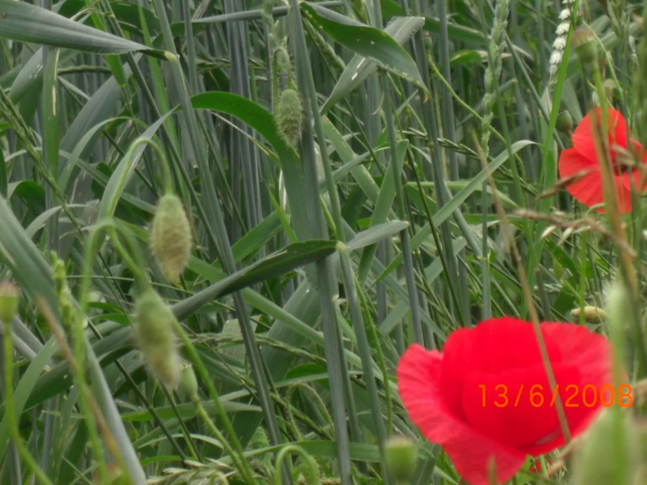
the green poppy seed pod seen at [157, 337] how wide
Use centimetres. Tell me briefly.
1.0 centimetres wide.
